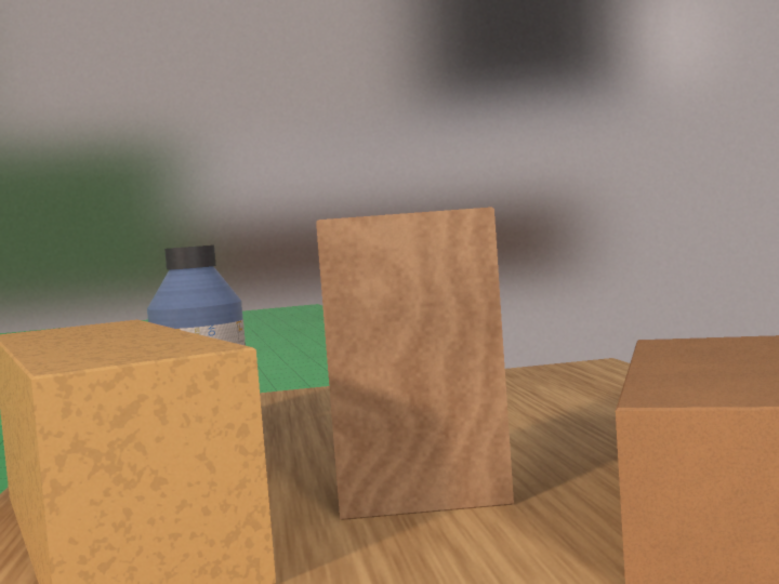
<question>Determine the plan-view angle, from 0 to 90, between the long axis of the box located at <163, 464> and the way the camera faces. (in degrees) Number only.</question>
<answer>28</answer>
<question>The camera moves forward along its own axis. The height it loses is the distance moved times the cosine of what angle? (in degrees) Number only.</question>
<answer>86</answer>
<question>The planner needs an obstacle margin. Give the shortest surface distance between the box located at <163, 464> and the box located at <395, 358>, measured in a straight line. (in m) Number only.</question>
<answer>0.045</answer>
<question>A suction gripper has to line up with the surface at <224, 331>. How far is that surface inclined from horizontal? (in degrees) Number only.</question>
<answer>90</answer>
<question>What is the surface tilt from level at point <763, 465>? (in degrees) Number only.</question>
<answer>90</answer>
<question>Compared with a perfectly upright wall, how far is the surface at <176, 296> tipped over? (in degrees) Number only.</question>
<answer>34</answer>
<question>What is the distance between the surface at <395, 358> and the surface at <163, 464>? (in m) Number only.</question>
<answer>0.110</answer>
